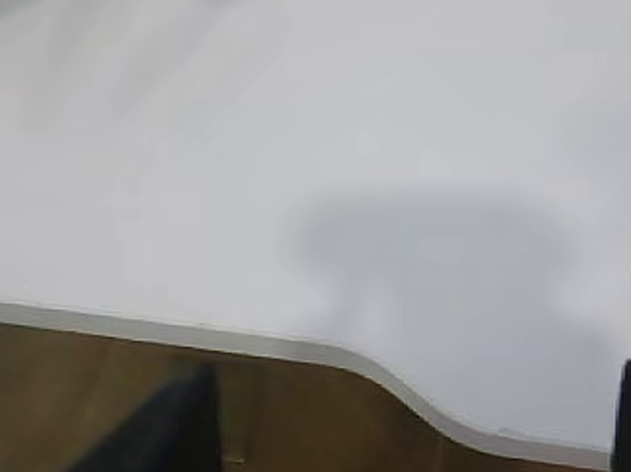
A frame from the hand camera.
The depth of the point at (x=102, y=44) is 43.9 cm.
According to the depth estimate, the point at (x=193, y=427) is 10.6 cm from the camera.
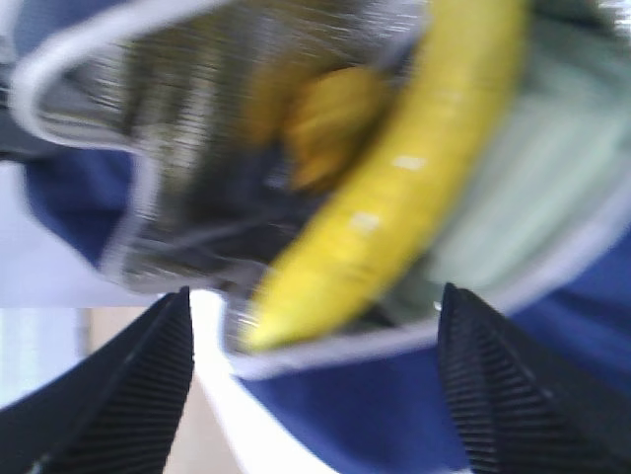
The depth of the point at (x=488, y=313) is 10.2 cm.
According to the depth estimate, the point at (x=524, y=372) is 8.1 cm from the camera.
